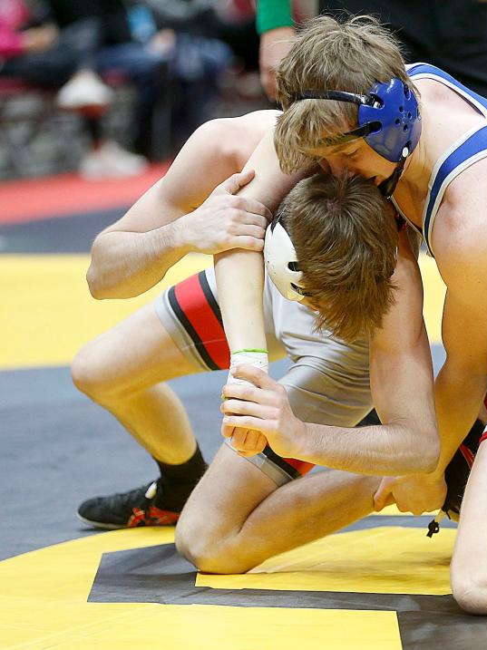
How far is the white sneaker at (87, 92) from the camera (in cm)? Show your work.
Edge pixels: (57, 92), (112, 92)
Physical size across the line of sight ≈ 38.3 cm
Size in pixels = 112 − 57 = 55 px
Focal length ≈ 2750 px
Depth = focal length × physical size ÷ size in pixels = 2750 × 38.3 ÷ 55 = 1915.0 cm
